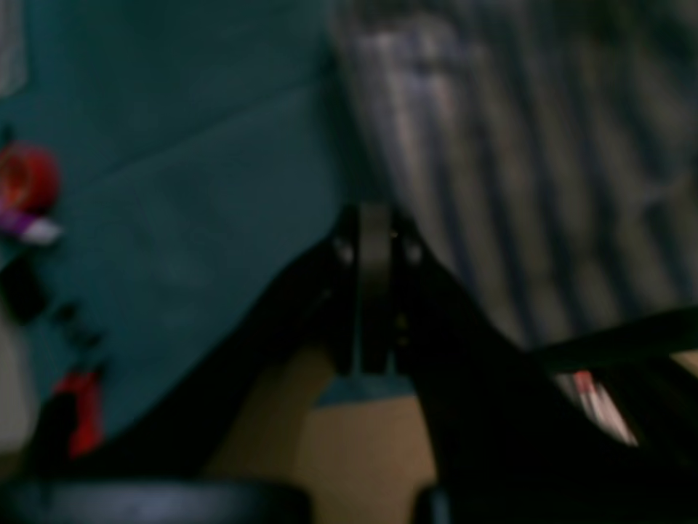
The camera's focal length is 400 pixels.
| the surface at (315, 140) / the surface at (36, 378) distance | 12 inches |
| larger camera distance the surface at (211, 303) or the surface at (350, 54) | the surface at (211, 303) |
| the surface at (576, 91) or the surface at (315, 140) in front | the surface at (576, 91) |
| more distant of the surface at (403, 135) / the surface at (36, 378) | the surface at (36, 378) |
